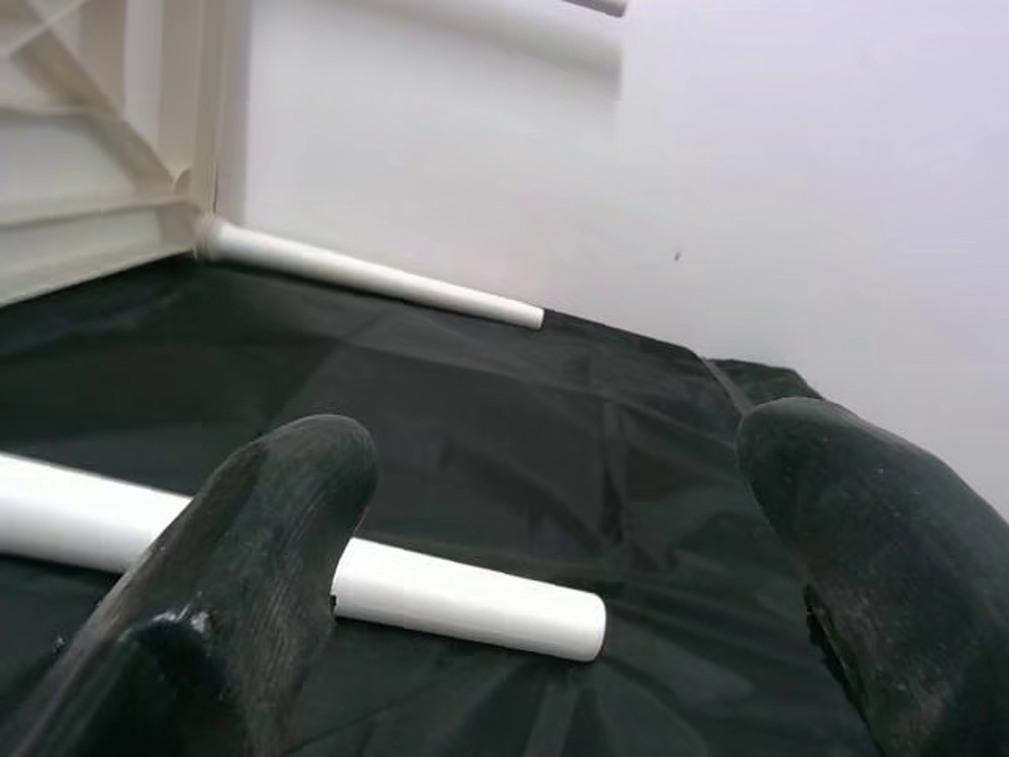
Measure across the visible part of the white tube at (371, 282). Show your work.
Physical size: about 36.8 cm
Edges: (201, 235), (536, 329)
Apparent size = sqrt((536 - 201)^2 + (329 - 235)^2) = 348 px
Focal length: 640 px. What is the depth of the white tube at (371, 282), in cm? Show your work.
Depth = focal length * physical size / apparent size = 640 * 36.8 / 348 = 67.7 cm
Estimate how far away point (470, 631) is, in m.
0.264
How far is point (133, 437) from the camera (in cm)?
34.0
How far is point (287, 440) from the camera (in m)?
0.082
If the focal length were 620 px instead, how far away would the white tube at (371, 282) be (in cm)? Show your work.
Depth = focal length * physical size / apparent size = 620 * 36.8 / 348 = 65.6 cm
